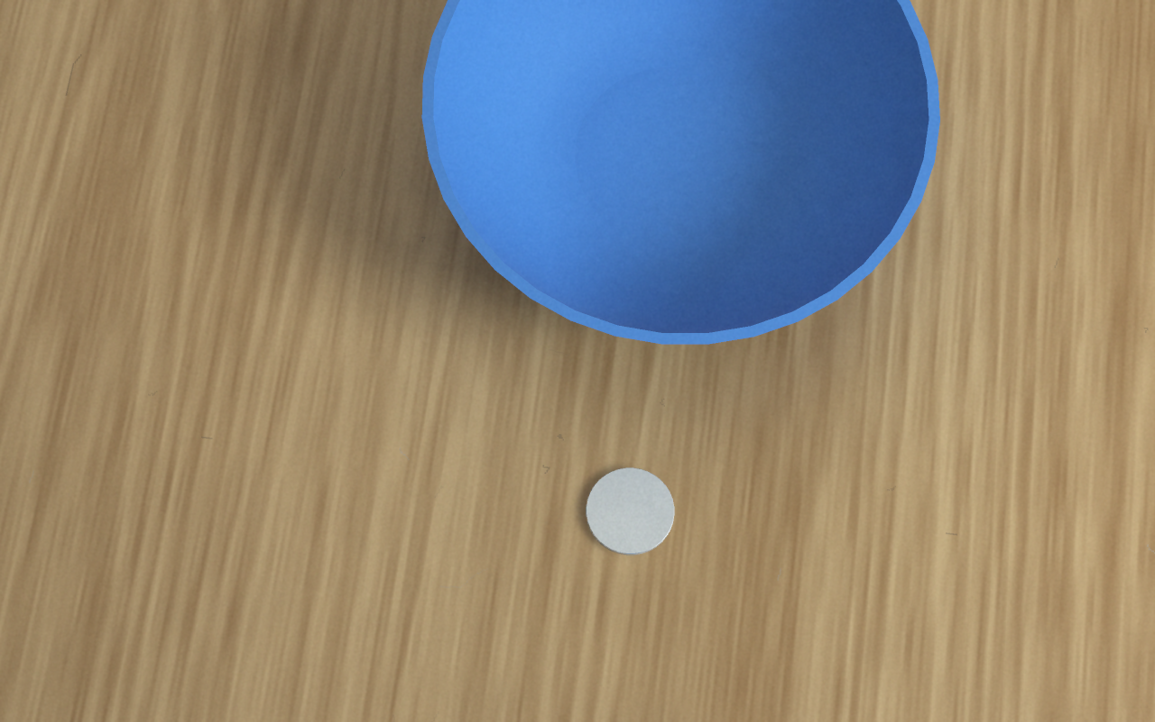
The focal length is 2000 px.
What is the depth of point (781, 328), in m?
0.554
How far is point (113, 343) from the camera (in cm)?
55.1
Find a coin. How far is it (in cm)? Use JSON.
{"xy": [630, 511], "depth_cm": 53.6}
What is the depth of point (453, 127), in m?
0.539
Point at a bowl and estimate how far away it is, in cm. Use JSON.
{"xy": [681, 152], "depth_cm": 56.6}
